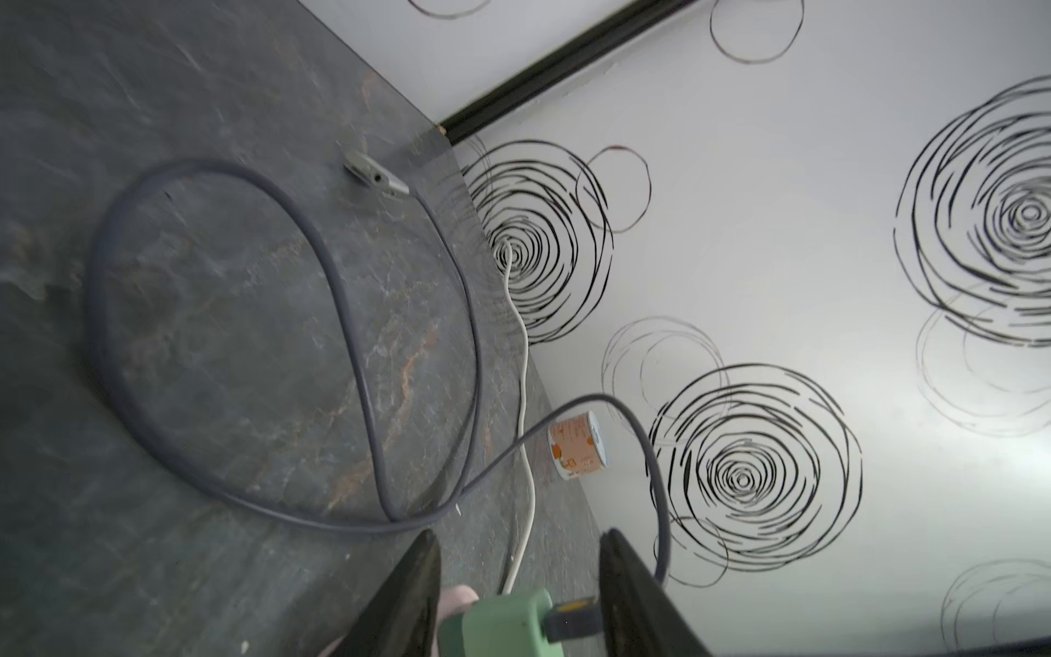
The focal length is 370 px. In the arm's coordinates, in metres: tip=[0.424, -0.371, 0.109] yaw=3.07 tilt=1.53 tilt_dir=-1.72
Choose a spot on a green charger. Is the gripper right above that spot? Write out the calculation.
Green charger: at (506, 622)
Spot straight below the gripper: (244, 625)
Offset right in the picture ≈ 0.063 m
Offset up in the picture ≈ 0.013 m
Picture right, in the arm's axes = (cos(yaw), sin(yaw)) = (cos(3.07), sin(3.07)) = (-0.997, 0.072)
Picture up, in the arm's axes = (-sin(yaw), cos(yaw)) = (-0.072, -0.997)
Move = offset right · picture right + offset up · picture up = 0.063 · (-0.997, 0.072) + 0.013 · (-0.072, -0.997) = (-0.064, -0.008) m
Goal = tip + move = (0.424, -0.371) + (-0.064, -0.008) = (0.360, -0.379) m
Distance to move = √((-0.064)² + (-0.008)²) = 0.064 m
Lined up (within 0.02 m)? 0.064 ≥ 0.02, so no
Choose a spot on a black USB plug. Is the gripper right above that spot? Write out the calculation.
Black USB plug: at (571, 617)
Spot straight below the gripper: (244, 625)
Offset right in the picture ≈ 0.073 m
Offset up in the picture ≈ 0.013 m
Picture right, in the arm's axes = (cos(yaw), sin(yaw)) = (cos(3.07), sin(3.07)) = (-0.997, 0.072)
Picture up, in the arm's axes = (-sin(yaw), cos(yaw)) = (-0.072, -0.997)
Move = offset right · picture right + offset up · picture up = 0.073 · (-0.997, 0.072) + 0.013 · (-0.072, -0.997) = (-0.074, -0.008) m
Goal = tip + move = (0.424, -0.371) + (-0.074, -0.008) = (0.350, -0.379) m
Distance to move = √((-0.074)² + (-0.008)²) = 0.074 m
Lined up (within 0.02 m)? 0.074 ≥ 0.02, so no
